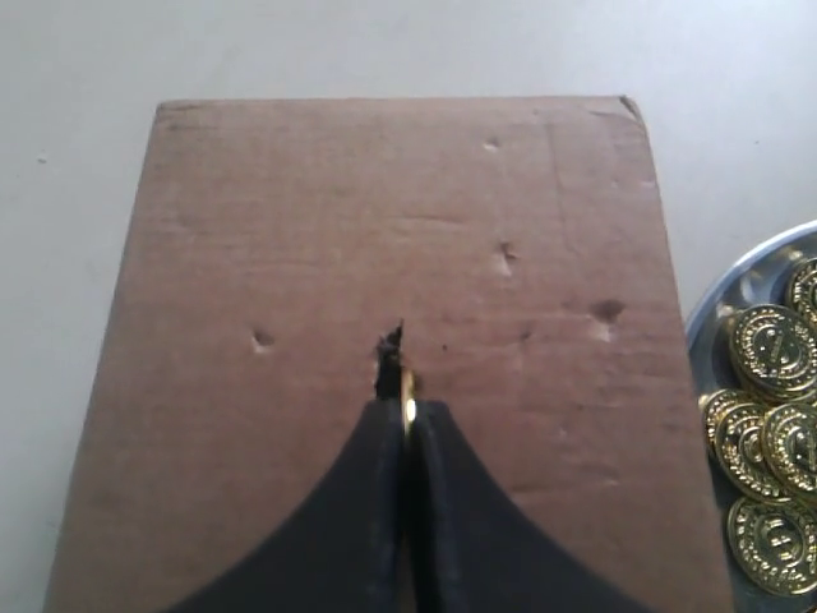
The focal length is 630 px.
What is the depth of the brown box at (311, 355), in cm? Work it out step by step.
True size ~ 13.1 cm
Opposite edges: (102, 355), (684, 355)
Size in the image = 684 - 102 = 582 px
Depth = focal length * true size / size in the image = 630 * 13.1 / 582 = 14.2 cm
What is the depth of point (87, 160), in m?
0.302
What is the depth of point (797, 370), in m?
0.232
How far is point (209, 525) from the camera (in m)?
0.129
